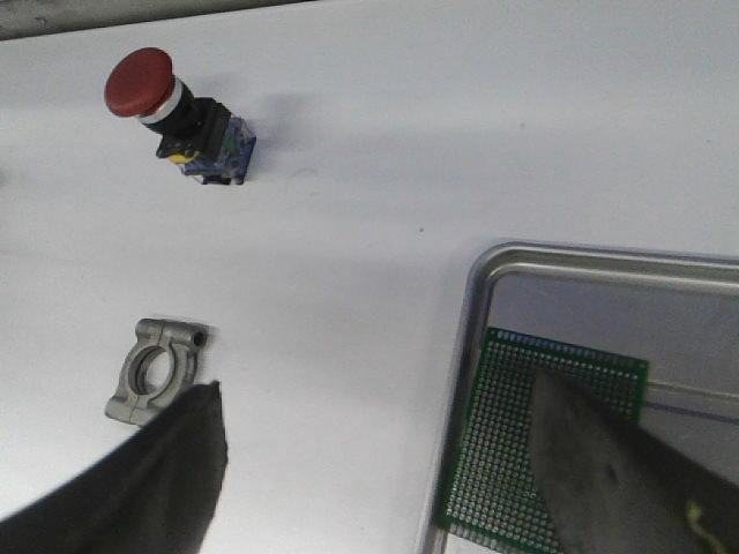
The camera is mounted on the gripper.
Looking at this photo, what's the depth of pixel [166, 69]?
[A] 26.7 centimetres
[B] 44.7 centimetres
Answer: A
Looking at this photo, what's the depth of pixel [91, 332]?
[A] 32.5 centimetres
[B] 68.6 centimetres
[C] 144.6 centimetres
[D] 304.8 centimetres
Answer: A
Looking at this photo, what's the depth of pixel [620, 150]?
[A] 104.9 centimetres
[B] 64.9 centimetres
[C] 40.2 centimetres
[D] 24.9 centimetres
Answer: D
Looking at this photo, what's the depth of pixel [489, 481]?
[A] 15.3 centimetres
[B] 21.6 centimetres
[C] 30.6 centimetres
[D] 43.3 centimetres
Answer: B
